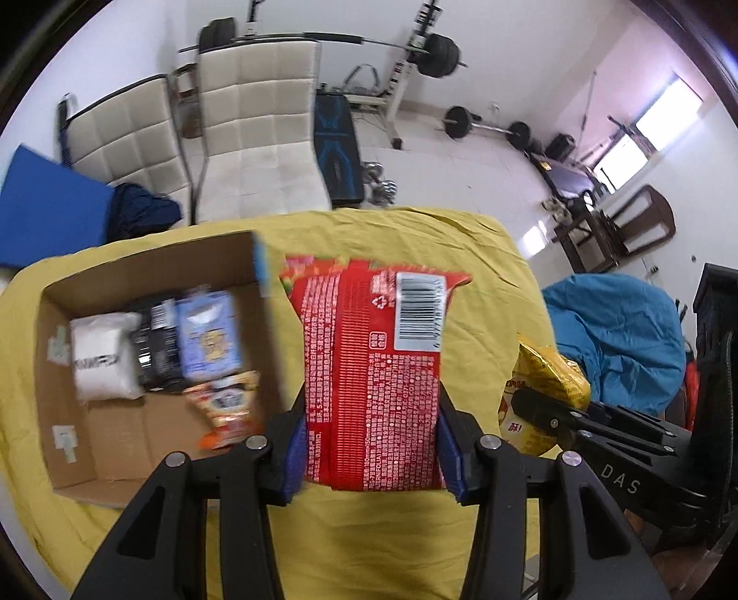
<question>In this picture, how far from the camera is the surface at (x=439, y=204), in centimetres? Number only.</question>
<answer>155.0</answer>
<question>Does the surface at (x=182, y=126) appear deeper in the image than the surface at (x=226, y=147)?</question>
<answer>yes</answer>
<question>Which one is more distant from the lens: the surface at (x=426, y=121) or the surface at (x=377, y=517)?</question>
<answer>surface at (x=426, y=121)</answer>
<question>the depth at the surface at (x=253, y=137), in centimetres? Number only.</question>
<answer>80.6</answer>
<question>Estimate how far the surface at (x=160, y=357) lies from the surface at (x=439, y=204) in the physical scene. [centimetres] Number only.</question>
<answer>159.8</answer>
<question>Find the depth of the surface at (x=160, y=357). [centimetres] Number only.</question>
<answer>27.1</answer>
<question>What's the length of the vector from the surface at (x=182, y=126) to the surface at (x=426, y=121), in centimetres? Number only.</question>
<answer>186.6</answer>
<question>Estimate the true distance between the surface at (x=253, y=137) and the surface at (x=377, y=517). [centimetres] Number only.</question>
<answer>111.3</answer>
